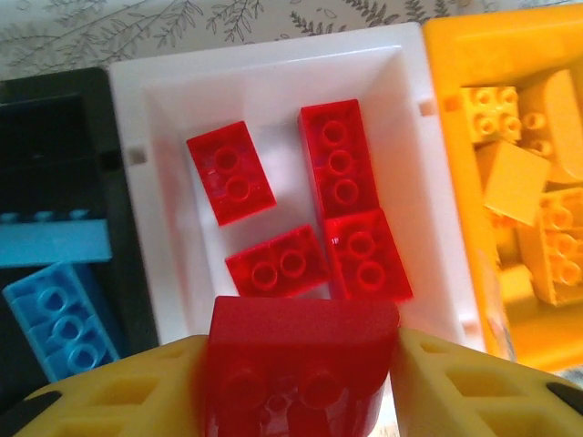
Comparing how far the red lego seen at [301, 350] and the white container seen at [168, 100] are from the camera, the nearer is the red lego.
The camera sees the surface at [265, 365] at a depth of 7 cm.
Of the surface at [503, 325] and the surface at [29, 202], the one farther from the camera is the surface at [29, 202].
Depth-wise, of the surface at [443, 243] and the surface at [480, 155], the nearer is the surface at [443, 243].
